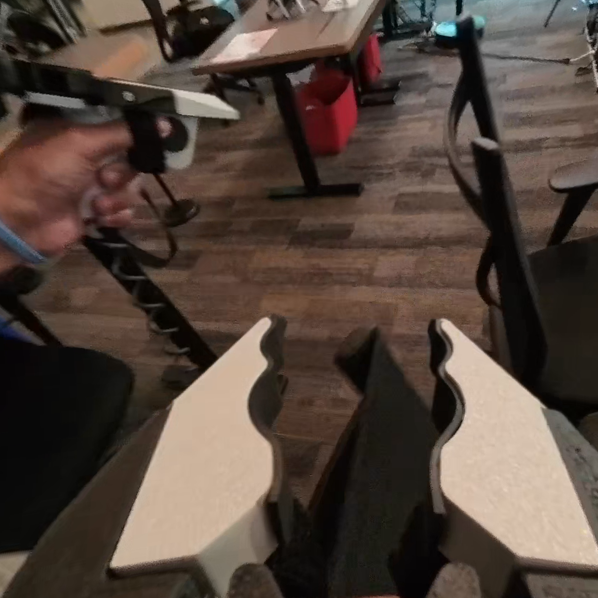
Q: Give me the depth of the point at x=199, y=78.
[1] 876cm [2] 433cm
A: 2
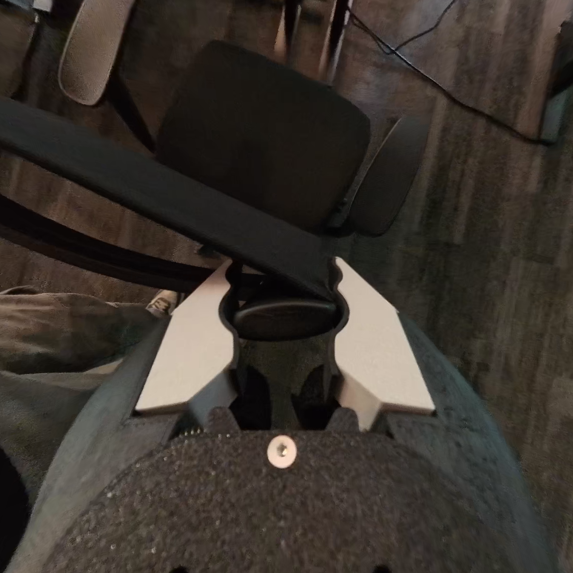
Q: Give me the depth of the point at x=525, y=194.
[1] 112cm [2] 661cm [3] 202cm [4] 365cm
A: 1
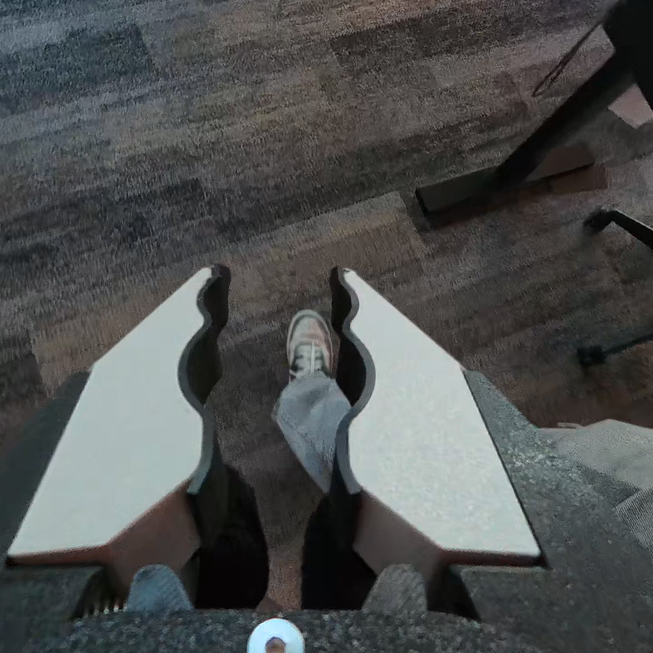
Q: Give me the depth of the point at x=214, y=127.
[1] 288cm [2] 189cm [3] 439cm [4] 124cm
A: 4
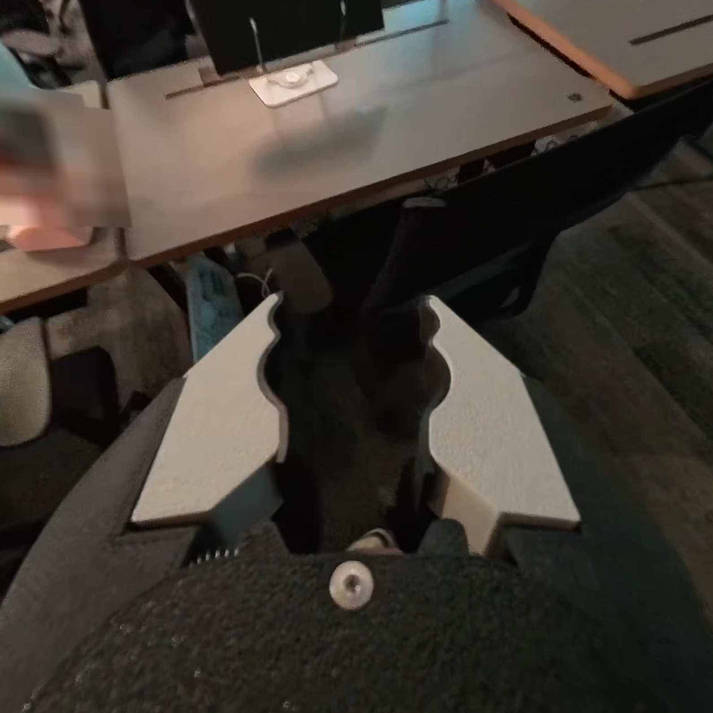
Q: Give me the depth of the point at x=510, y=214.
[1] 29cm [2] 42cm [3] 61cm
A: 2
